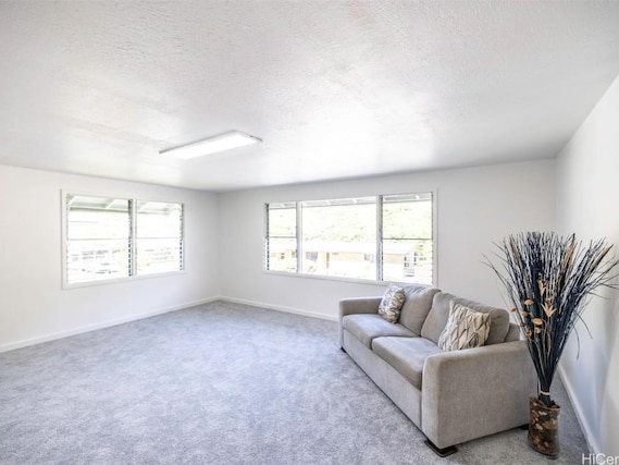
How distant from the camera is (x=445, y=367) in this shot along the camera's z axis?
2.13 m

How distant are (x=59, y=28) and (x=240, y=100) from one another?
2.97 feet

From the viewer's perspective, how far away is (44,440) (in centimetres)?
240

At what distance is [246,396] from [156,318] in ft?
11.2

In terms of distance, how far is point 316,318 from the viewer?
5.49 m

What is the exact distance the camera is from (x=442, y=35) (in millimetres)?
1306

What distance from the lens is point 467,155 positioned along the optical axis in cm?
350

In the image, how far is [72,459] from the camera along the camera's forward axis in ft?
7.21

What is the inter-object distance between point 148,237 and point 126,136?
3.48 meters

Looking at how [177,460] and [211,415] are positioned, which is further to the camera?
[211,415]

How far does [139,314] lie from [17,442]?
336 cm

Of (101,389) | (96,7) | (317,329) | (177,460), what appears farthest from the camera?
(317,329)

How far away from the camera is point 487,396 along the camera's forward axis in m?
2.21

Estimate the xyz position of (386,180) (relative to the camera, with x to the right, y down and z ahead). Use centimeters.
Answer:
(124, -84, 488)

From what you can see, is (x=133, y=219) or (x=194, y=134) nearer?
(x=194, y=134)

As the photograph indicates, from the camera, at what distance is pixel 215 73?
1.66 m

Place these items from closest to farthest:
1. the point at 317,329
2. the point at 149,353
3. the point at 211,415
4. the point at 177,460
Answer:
the point at 177,460, the point at 211,415, the point at 149,353, the point at 317,329

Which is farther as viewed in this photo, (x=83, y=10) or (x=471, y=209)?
(x=471, y=209)

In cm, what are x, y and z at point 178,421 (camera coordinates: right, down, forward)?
(-106, 155, 258)

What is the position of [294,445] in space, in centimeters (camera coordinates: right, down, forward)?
(-11, 155, 224)

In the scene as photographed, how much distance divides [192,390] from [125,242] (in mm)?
3499

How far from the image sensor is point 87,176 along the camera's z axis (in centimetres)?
495

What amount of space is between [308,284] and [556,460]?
410cm
